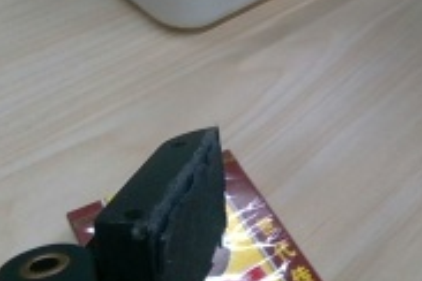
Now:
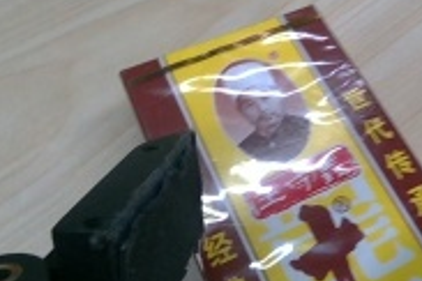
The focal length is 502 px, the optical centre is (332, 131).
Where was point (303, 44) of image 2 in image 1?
hidden
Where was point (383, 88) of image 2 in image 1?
[287, 212]
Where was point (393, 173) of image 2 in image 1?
out of view
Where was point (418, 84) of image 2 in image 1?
[316, 205]
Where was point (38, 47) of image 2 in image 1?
out of view
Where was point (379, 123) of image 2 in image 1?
[285, 244]
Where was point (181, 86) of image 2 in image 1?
hidden
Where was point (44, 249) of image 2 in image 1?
out of view
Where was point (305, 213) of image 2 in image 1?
out of view
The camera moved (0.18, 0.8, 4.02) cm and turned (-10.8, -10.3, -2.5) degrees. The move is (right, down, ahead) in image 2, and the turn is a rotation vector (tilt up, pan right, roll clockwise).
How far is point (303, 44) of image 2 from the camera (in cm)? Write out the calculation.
Same point in image 1: hidden, so can't triangulate
Depth by eye ≈ 14.4 cm
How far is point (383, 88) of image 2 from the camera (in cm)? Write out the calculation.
Same point in image 1: (287, 212)
Lens distortion: small
Without the rotation = (287, 212) rotated by (10.8, 10.3, 2.5) degrees = (376, 116)
Shift in y = 116 - 88 = 28 px
Pixels from centre = 116 - 131 = -15 px
Depth = (focal length * move down - pixels from centre * move ahead) / shift = (502 * 0.8 - (-15) * 4.02) / 28 = (401.6 - (-60.3)) / 28 = 461.9 / 28 = 16.5 cm
